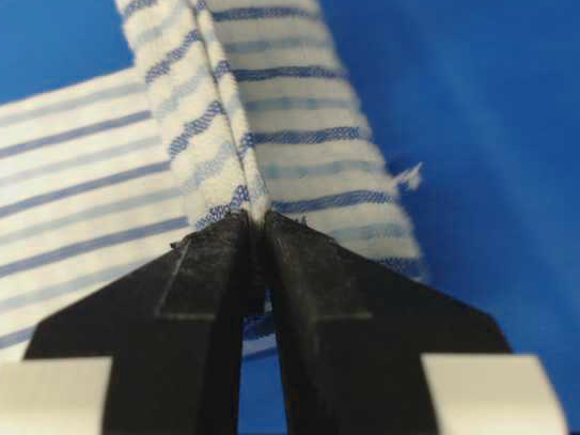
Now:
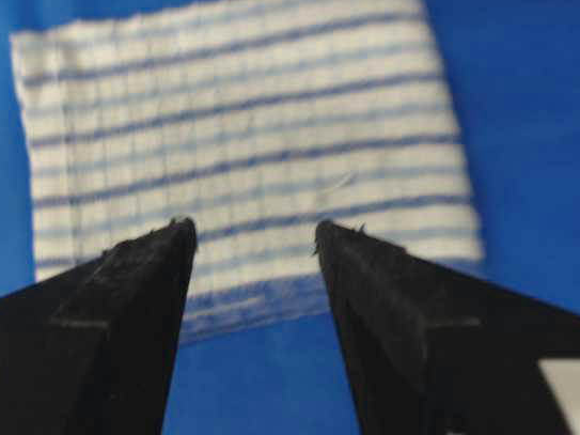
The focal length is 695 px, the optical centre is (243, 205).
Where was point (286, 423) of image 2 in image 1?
out of view
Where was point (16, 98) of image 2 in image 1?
out of view
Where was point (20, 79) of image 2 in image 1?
out of view
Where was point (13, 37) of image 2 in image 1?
out of view
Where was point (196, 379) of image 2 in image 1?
out of view
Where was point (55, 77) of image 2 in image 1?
out of view
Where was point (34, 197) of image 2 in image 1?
out of view
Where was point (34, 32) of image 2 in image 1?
out of view
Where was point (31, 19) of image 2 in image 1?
out of view
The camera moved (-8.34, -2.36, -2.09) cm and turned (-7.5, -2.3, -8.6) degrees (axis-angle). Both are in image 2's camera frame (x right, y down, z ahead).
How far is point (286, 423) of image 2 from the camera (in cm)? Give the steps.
In image 1: out of view, so can't triangulate
Depth ≈ 27.9 cm
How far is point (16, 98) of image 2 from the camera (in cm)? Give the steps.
In image 1: out of view, so can't triangulate
Depth ≈ 32.4 cm
